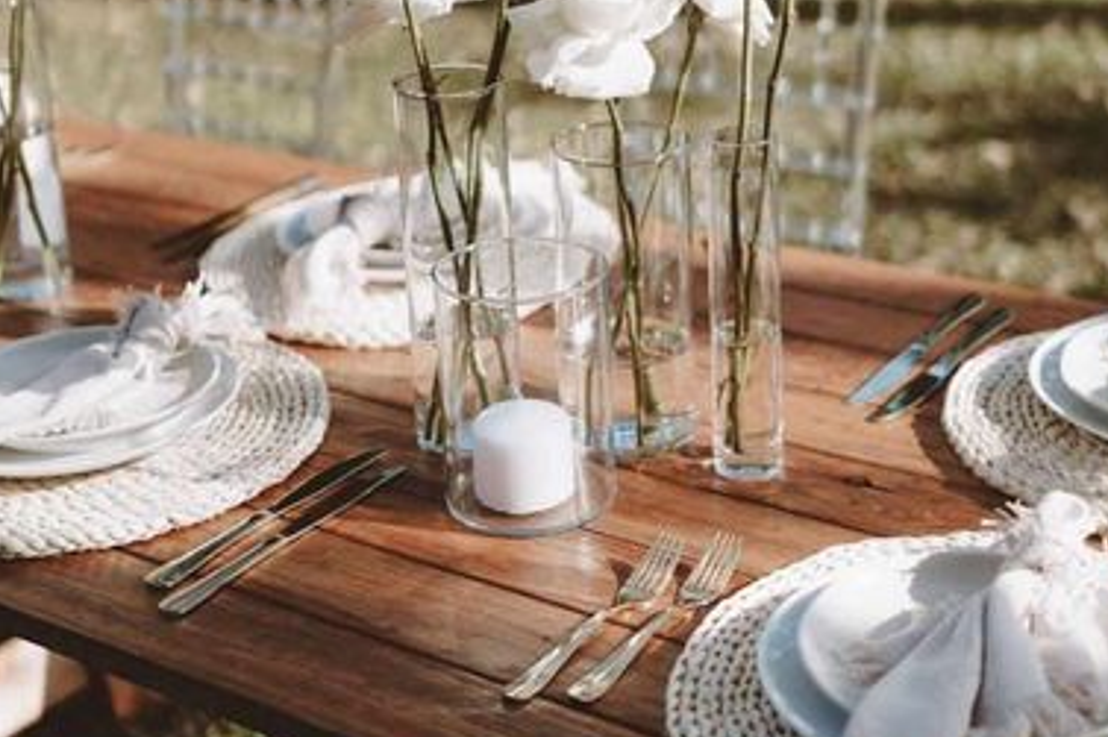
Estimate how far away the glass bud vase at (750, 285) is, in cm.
173.9
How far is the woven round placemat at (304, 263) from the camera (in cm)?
217.0
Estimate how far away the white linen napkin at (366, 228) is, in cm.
213.9
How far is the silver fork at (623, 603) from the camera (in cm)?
160.6
